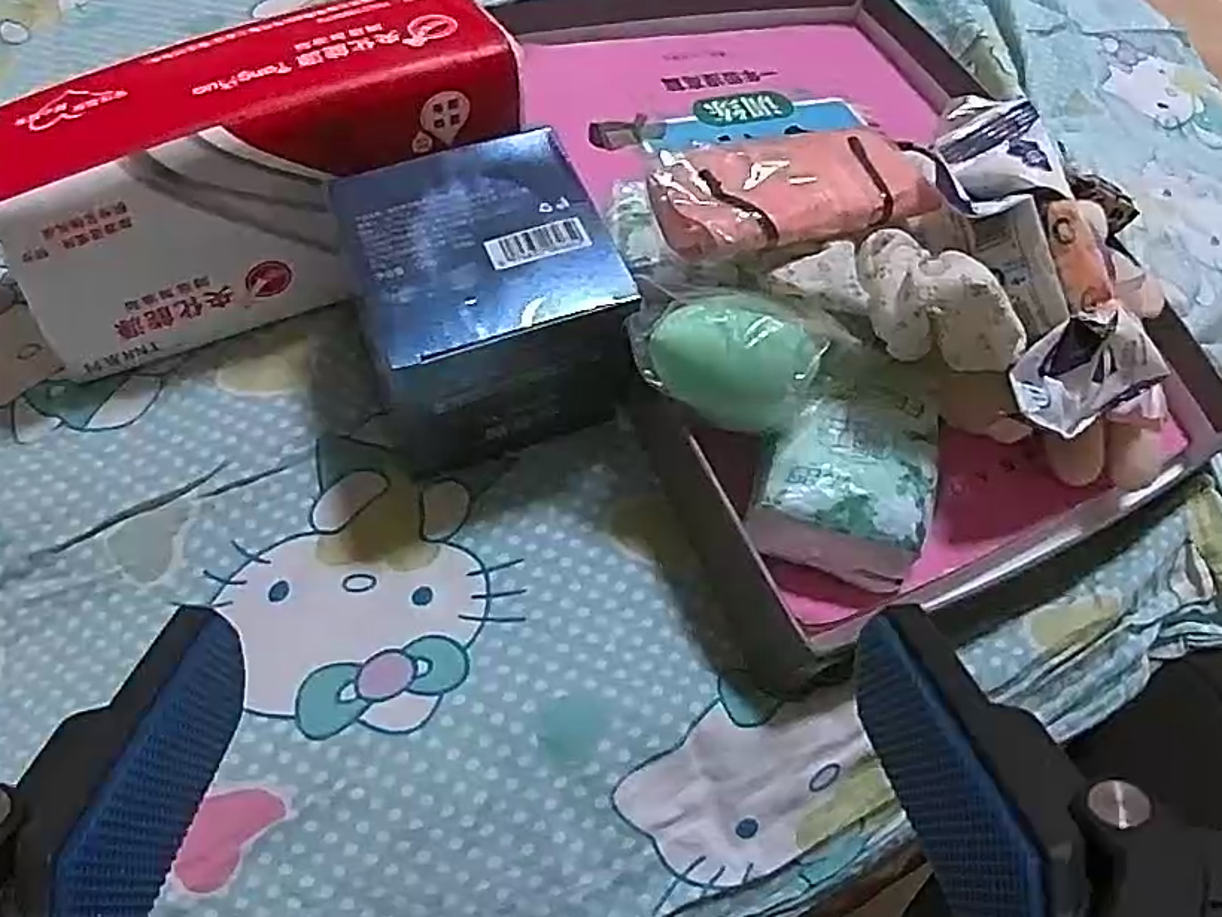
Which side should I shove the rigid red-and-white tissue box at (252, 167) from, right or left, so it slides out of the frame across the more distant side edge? Left
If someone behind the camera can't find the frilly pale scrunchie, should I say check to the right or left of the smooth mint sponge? Right
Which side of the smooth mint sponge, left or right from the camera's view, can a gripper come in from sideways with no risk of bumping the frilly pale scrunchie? Left
